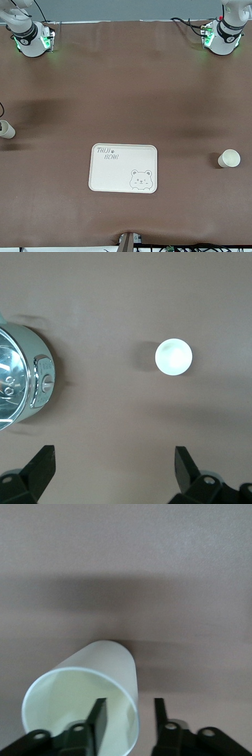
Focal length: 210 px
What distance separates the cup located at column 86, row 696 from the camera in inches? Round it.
8
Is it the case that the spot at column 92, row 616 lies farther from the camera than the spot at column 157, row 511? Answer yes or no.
Yes.
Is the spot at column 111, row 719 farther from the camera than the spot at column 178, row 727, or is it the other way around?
spot at column 111, row 719
